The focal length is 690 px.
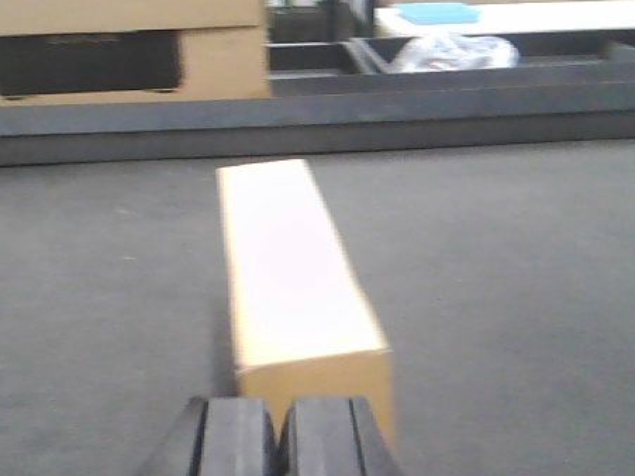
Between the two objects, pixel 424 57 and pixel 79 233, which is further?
pixel 424 57

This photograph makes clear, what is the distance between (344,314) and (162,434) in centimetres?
21.4

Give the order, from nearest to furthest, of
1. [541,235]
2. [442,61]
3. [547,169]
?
[541,235] → [547,169] → [442,61]

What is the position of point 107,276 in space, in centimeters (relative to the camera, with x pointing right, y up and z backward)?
(-19.2, -3.6, -62.5)

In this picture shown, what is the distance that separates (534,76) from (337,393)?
1.020m

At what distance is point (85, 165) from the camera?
89.7cm

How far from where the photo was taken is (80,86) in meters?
0.883

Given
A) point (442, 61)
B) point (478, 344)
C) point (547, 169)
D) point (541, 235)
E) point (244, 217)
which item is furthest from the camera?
point (442, 61)

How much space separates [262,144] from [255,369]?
0.679 metres

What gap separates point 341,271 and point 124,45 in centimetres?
66.4

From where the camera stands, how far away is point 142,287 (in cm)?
60.5

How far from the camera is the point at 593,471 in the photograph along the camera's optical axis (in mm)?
409

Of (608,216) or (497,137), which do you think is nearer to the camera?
(608,216)

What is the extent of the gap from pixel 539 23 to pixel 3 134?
5.531 ft

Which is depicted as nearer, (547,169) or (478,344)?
(478,344)

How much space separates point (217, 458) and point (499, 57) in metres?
1.610

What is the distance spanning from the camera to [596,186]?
2.641 feet

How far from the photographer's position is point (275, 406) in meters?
0.256

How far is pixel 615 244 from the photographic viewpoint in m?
0.674

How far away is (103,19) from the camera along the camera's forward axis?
0.849 meters

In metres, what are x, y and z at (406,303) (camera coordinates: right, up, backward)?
(0.072, -0.054, -0.579)

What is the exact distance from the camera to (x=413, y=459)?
0.416m

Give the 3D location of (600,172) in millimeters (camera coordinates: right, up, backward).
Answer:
(328, 76, -847)
